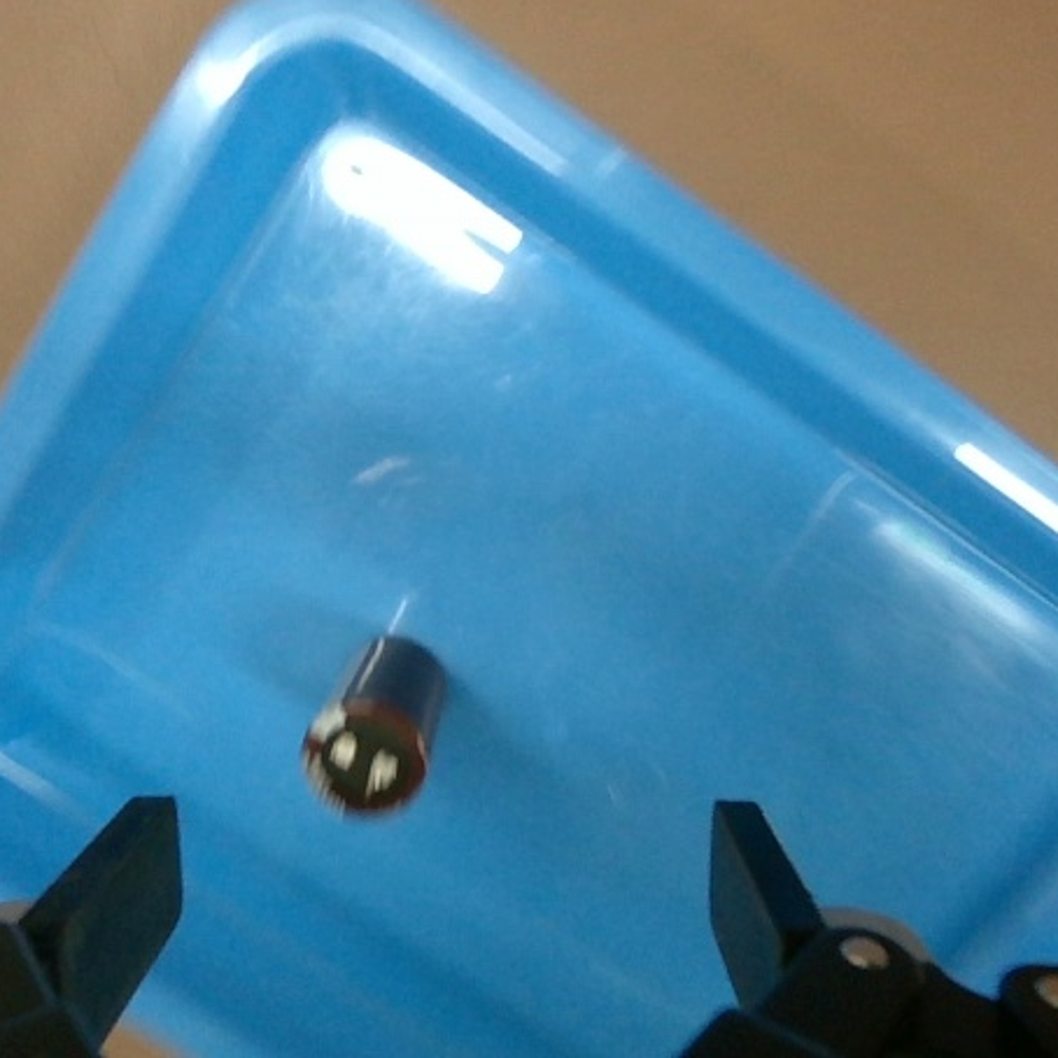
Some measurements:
Input: Find the true width of the capacitor.
Output: 2.6cm.
Input: How long would a straight line from the capacitor at (378, 721) to the blue tray at (681, 525) be?
Output: 9.6cm.
